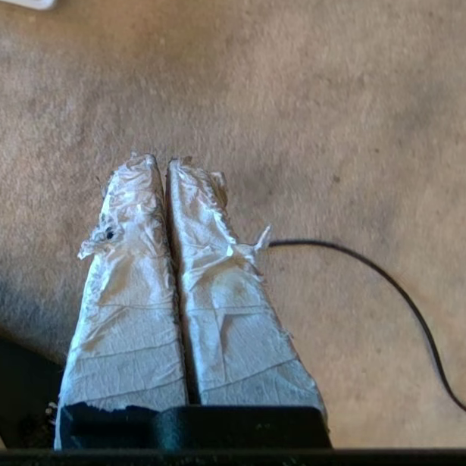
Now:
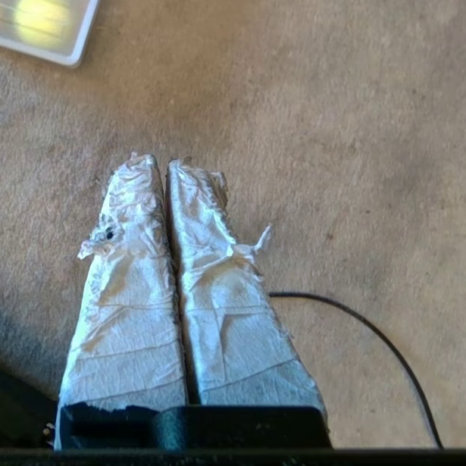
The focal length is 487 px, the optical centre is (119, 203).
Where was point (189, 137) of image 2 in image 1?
[182, 80]
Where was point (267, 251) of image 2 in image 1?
[269, 199]
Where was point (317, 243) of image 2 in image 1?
[322, 187]
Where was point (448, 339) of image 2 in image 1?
[457, 277]
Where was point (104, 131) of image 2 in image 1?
[88, 79]
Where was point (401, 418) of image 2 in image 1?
[406, 356]
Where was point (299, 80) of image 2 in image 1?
[302, 8]
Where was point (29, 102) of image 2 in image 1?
[2, 52]
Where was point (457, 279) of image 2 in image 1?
out of view
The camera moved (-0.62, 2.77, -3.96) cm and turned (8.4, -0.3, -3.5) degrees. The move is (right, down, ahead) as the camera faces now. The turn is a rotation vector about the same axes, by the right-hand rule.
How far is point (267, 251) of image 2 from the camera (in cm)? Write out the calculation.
Match in image 1: (269, 199)
Lens distortion: small
Corrected for the turn = (269, 199) rotated by (-8.4, 0.3, 3.5) degrees = (271, 280)
Shift in y = 280 - 251 = 29 px
Pixels from centre = 280 - 203 = 77 px
Depth = (focal length * move down - pixels from centre * move ahead) / shift = (487 * 2.77 - 77 * (-3.96)) / 29 = (1348.99 - (-304.92)) / 29 = 1653.91 / 29 = 57.0 cm
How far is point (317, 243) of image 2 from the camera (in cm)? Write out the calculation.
Match in image 1: (322, 187)
Lens distortion: small
Corrected for the turn = (322, 187) rotated by (-8.4, 0.3, 3.5) degrees = (325, 271)
Shift in y = 271 - 243 = 28 px
Pixels from centre = 271 - 203 = 68 px
Depth = (focal length * move down - pixels from centre * move ahead) / shift = (487 * 2.77 - 68 * (-3.96)) / 28 = (1348.99 - (-269.28)) / 28 = 1618.27 / 28 = 57.8 cm
